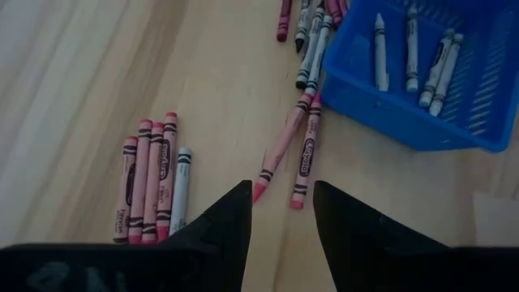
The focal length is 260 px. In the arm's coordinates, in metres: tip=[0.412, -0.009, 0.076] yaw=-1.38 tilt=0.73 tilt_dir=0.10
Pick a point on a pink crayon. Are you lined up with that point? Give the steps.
Pink crayon: pixel (309, 145)
Going straight down, the gripper lands at: (267, 217)
Offset right in the picture ≈ 0.030 m
Offset up in the picture ≈ 0.049 m
Picture right, in the arm's axes = (cos(yaw), sin(yaw)) = (cos(-1.38), sin(-1.38)) = (0.190, -0.982)
Picture up, in the arm's axes = (-sin(yaw), cos(yaw)) = (0.982, 0.190)
Move = offset right × picture right + offset up × picture up = 0.030 × (0.190, -0.982) + 0.049 × (0.982, 0.190) = (0.054, -0.020) m
Goal = tip + move = (0.412, -0.009) + (0.054, -0.020) = (0.466, -0.029) m
Length of the move = √(0.054² + (-0.020)²) = 0.058 m
Lined up (within 0.02 m)? 0.058 ≥ 0.02, so no
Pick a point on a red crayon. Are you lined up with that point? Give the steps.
Red crayon: pixel (284, 23)
Going straight down, the gripper lands at: (267, 217)
Offset right in the picture ≈ 0.014 m
Offset up in the picture ≈ 0.157 m
Picture right, in the arm's axes = (cos(yaw), sin(yaw)) = (cos(-1.38), sin(-1.38)) = (0.190, -0.982)
Picture up, in the arm's axes = (-sin(yaw), cos(yaw)) = (0.982, 0.190)
Move = offset right × picture right + offset up × picture up = 0.014 × (0.190, -0.982) + 0.157 × (0.982, 0.190) = (0.157, 0.016) m
Goal = tip + move = (0.412, -0.009) + (0.157, 0.016) = (0.569, 0.007) m
Length of the move = √(0.157² + 0.016²) = 0.158 m
Lined up (within 0.02 m)? 0.158 ≥ 0.02, so no
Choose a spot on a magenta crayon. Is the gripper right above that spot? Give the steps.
Magenta crayon: pixel (165, 203)
Going straight down, the gripper lands at: (267, 217)
Offset right in the picture ≈ -0.069 m
Offset up in the picture ≈ 0.008 m
Picture right, in the arm's axes = (cos(yaw), sin(yaw)) = (cos(-1.38), sin(-1.38)) = (0.190, -0.982)
Picture up, in the arm's axes = (-sin(yaw), cos(yaw)) = (0.982, 0.190)
Move = offset right × picture right + offset up × picture up = -0.069 × (0.190, -0.982) + 0.008 × (0.982, 0.190) = (-0.005, 0.069) m
Goal = tip + move = (0.412, -0.009) + (-0.005, 0.069) = (0.407, 0.060) m
Length of the move = √((-0.005)² + 0.069²) = 0.069 m
Lined up (within 0.02 m)? 0.069 ≥ 0.02, so no
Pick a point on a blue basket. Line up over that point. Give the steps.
Blue basket: pixel (473, 124)
Going straight down, the gripper lands at: (267, 217)
Offset right in the picture ≈ 0.133 m
Offset up in the picture ≈ 0.055 m
Picture right, in the arm's axes = (cos(yaw), sin(yaw)) = (cos(-1.38), sin(-1.38)) = (0.190, -0.982)
Picture up, in the arm's axes = (-sin(yaw), cos(yaw)) = (0.982, 0.190)
Move = offset right × picture right + offset up × picture up = 0.133 × (0.190, -0.982) + 0.055 × (0.982, 0.190) = (0.079, -0.120) m
Goal = tip + move = (0.412, -0.009) + (0.079, -0.120) = (0.491, -0.129) m
Length of the move = √(0.079² + (-0.120)²) = 0.144 m
Lined up already (within 0.02 m)? 0.144 ≥ 0.02, so no
